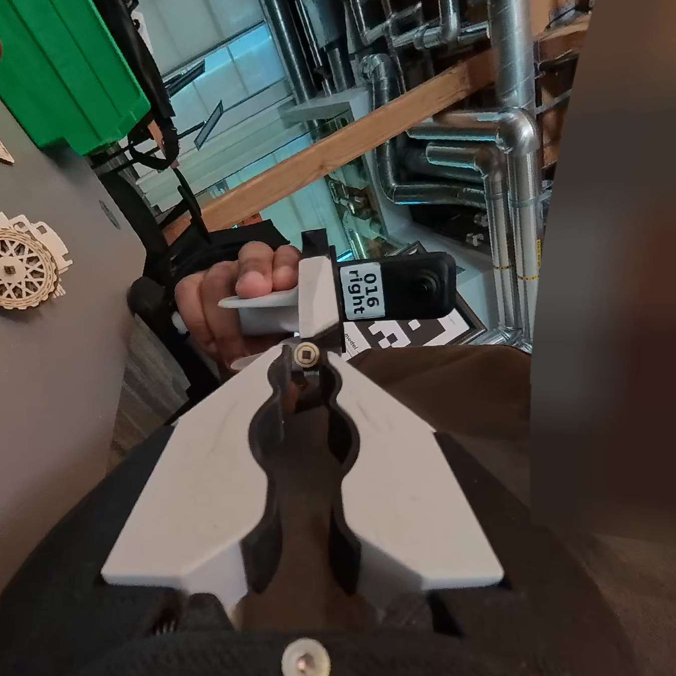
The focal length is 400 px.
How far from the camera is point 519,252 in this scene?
9.424ft

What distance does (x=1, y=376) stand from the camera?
0.505 feet

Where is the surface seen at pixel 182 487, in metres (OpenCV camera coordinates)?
(-0.031, 0.030, 0.074)

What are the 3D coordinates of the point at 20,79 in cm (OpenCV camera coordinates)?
(-25.5, -20.1, 33.5)

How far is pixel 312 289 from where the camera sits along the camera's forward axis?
0.178 m

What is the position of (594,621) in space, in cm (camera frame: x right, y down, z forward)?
(3.7, 4.2, 5.6)

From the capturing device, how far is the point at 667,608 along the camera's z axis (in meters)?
0.180

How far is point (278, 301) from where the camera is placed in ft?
0.638

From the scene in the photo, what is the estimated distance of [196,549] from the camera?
0.062 meters

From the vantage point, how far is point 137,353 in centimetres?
31.7

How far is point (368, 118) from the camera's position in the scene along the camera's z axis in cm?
279.9

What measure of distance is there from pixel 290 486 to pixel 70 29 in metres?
0.386

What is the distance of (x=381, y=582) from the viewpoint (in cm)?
6.5

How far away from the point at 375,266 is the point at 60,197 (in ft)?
0.894
